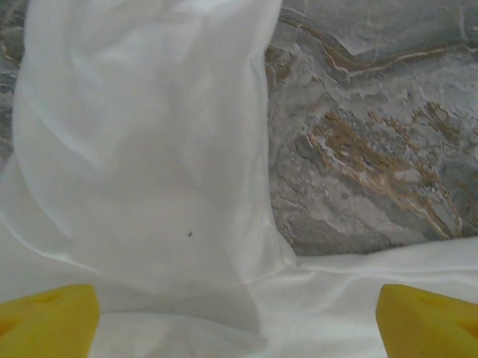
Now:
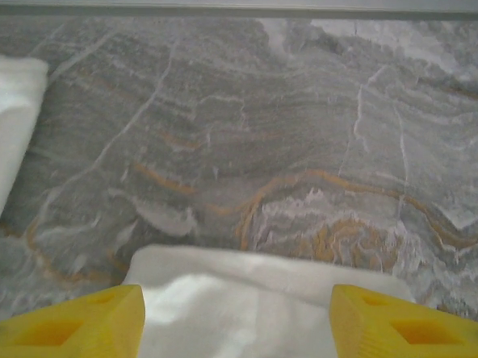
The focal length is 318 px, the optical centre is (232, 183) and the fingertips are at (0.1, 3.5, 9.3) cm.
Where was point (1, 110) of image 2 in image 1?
out of view
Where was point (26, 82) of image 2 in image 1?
out of view
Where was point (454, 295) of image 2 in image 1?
[343, 107]
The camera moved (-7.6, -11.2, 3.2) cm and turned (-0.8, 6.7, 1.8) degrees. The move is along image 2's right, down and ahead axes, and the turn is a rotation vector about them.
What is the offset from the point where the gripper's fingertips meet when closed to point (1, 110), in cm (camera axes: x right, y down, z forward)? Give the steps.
Same point in image 1: out of view, so can't triangulate
Estimated depth ≈ 12.5 cm
Right of the camera = (x − centre x) × depth / focal length = (1 − 232) × 12.5 / 318 = -9.1 cm
Down from the camera = (y − centre y) × depth / focal length = (110 − 183) × 12.5 / 318 = -2.9 cm
Offset = (right, down, depth) − fingertips = (-9.1, -2.9, 12.5) − (0.1, 3.5, 9.3) = (-9.2, -6.4, 3.2) cm
Would the fingertips close on that exact spot? no
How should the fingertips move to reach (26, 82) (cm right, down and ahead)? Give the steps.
Same point in image 1: out of view, so can't triangulate
Estimated depth ≈ 12.8 cm
Right of the camera = (x − centre x) × depth / focal length = (26 − 232) × 12.8 / 318 = -8.3 cm
Down from the camera = (y − centre y) × depth / focal length = (82 − 183) × 12.8 / 318 = -4.1 cm
Offset = (right, down, depth) − fingertips = (-8.3, -4.1, 12.8) − (0.1, 3.5, 9.3) = (-8.4, -7.6, 3.5) cm
Would the fingertips close on that exact spot? no
